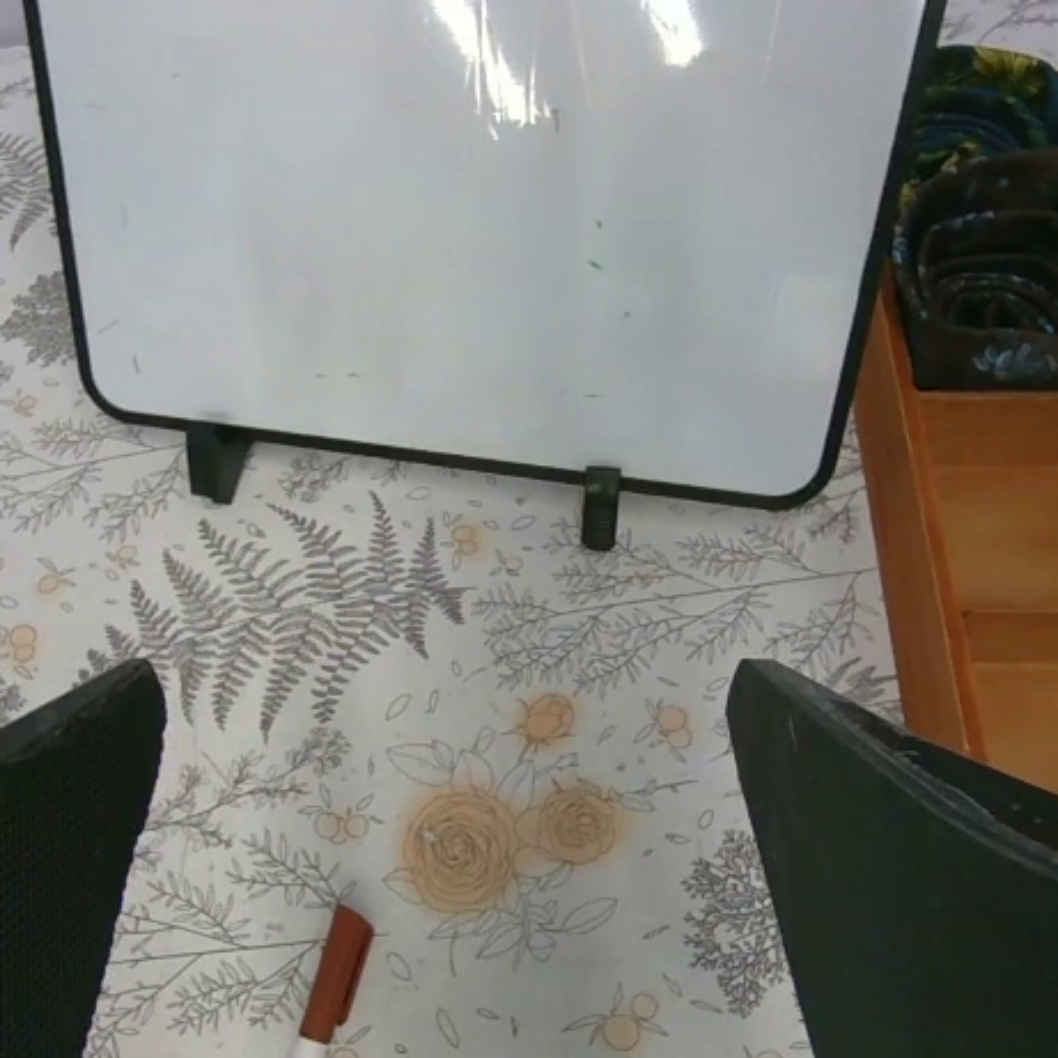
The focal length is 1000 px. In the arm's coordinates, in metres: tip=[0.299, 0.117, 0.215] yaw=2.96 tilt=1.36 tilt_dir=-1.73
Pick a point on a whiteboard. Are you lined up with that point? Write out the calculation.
Whiteboard: pixel (469, 228)
Spot straight below the gripper: (513, 907)
Offset right in the picture: about -0.005 m
Offset up in the picture: about 0.208 m
Picture right, in the arm's axes = (cos(yaw), sin(yaw)) = (cos(2.96), sin(2.96)) = (-0.984, 0.181)
Picture up, in the arm's axes = (-sin(yaw), cos(yaw)) = (-0.181, -0.984)
Move = offset right * picture right + offset up * picture up = -0.005 * (-0.984, 0.181) + 0.208 * (-0.181, -0.984) = (-0.033, -0.206) m
Target = tip + move = (0.299, 0.117) + (-0.033, -0.206) = (0.266, -0.089) m
Length of the move = sqrt((-0.033)^2 + (-0.206)^2) = 0.209 m
Lined up (within 0.02 m)? 0.209 >= 0.02, so no
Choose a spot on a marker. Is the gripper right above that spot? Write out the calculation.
Marker: pixel (340, 969)
Spot straight below the gripper: (513, 907)
Offset right in the picture: about -0.056 m
Offset up in the picture: about -0.020 m
Picture right, in the arm's axes = (cos(yaw), sin(yaw)) = (cos(2.96), sin(2.96)) = (-0.984, 0.181)
Picture up, in the arm's axes = (-sin(yaw), cos(yaw)) = (-0.181, -0.984)
Move = offset right * picture right + offset up * picture up = -0.056 * (-0.984, 0.181) + (-0.020) * (-0.181, -0.984) = (0.059, 0.010) m
Target = tip + move = (0.299, 0.117) + (0.059, 0.010) = (0.358, 0.127) m
Length of the move = sqrt(0.059^2 + 0.010^2) = 0.060 m
Lined up (within 0.02 m)? 0.060 >= 0.02, so no
